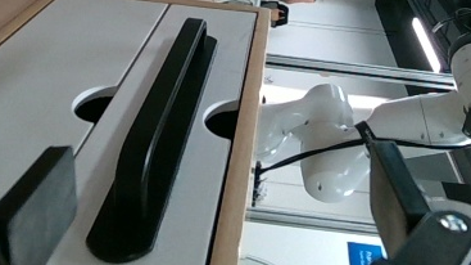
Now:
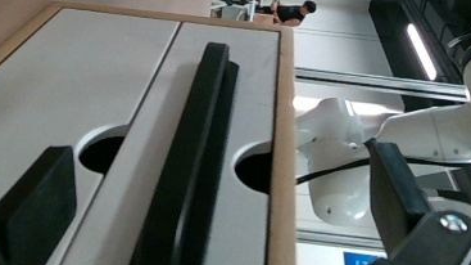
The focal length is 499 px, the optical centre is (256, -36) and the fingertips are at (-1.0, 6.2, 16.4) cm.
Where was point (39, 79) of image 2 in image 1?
[41, 50]
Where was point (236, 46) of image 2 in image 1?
[216, 24]
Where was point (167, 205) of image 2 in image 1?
[139, 138]
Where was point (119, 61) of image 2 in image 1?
[112, 35]
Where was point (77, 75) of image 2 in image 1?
[75, 47]
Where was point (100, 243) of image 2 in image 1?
[89, 172]
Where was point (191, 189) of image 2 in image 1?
[160, 128]
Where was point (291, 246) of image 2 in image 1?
[246, 179]
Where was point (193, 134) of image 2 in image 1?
[165, 89]
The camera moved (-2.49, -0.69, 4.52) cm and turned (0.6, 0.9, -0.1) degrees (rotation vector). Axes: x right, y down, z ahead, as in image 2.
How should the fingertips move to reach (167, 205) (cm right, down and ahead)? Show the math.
Match in image 1: (139, 138)
Lens distortion: small
Without the rotation = (139, 138) rotated by (-0.6, -0.9, 0.1) degrees = (130, 144)
Shift in y = 144 − 205 = -61 px
Pixels from centre = 144 − (-36) = 180 px
Depth = (focal length × move down − pixels from centre × move ahead) / shift = (499 × (-0.69) − 180 × 4.52) / (-61) = (-344.31 − 813.6) / (-61) = -1157.91 / (-61) = 19.0 cm
Right of the camera = (x − centre x) × depth / focal length = (167 − 256) × 19.0 / 499 = -3.4 cm
Down from the camera = (y − centre y) × depth / focal length = (205 − (-36)) × 19.0 / 499 = 9.2 cm
Offset = (right, down, depth) − fingertips = (-3.4, 9.2, 19.0) − (-1.0, 6.2, 16.4) = (-2.4, 3.0, 2.6) cm
Between the fingers? no
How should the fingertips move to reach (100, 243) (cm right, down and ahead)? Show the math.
Match in image 1: (89, 172)
Lens distortion: small
Without the rotation = (89, 172) rotated by (-0.6, -0.9, 0.1) degrees = (79, 179)
Shift in y = 179 − 243 = -64 px
Pixels from centre = 179 − (-36) = 215 px
Depth = (focal length × move down − pixels from centre × move ahead) / shift = (499 × (-0.69) − 215 × 4.52) / (-64) = (-344.31 − 971.8) / (-64) = -1316.11 / (-64) = 20.6 cm
Right of the camera = (x − centre x) × depth / focal length = (100 − 256) × 20.6 / 499 = -6.4 cm
Down from the camera = (y − centre y) × depth / focal length = (243 − (-36)) × 20.6 / 499 = 11.5 cm
Offset = (right, down, depth) − fingertips = (-6.4, 11.5, 20.6) − (-1.0, 6.2, 16.4) = (-5.4, 5.3, 4.2) cm
Between the fingers? no
